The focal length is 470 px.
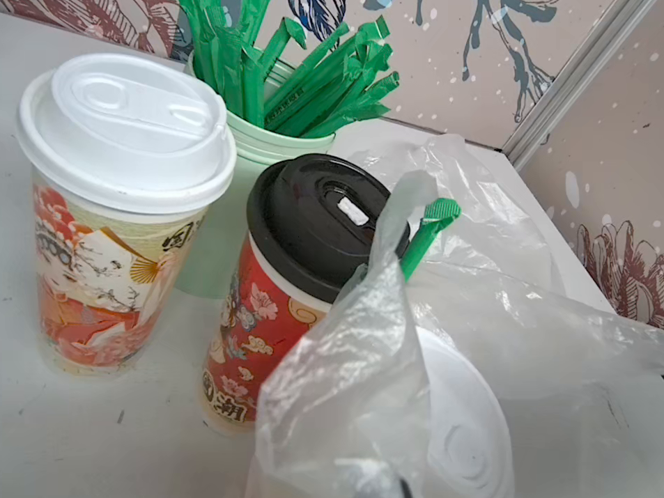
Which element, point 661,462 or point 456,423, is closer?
point 456,423

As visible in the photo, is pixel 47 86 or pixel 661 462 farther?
pixel 661 462

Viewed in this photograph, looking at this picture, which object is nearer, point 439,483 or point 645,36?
point 439,483

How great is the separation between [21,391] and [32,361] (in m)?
0.02

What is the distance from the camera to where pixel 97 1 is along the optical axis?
56.4 cm

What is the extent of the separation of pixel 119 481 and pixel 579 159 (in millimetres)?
822

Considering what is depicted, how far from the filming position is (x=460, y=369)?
0.20 meters

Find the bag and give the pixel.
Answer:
(616, 391)

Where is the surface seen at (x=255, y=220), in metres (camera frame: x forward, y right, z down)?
(0.220, -0.034, -0.013)

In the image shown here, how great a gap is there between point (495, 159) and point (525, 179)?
105 millimetres

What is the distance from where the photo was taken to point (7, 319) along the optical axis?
1.046ft

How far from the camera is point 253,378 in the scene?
0.27m

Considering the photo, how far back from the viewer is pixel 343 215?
0.23 meters

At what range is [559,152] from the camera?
0.85m

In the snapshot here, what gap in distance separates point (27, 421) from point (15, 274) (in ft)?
0.33

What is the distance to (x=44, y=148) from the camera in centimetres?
19.3

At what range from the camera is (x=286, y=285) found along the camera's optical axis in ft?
0.71

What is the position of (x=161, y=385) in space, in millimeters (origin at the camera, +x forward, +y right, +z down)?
(332, -112, 85)
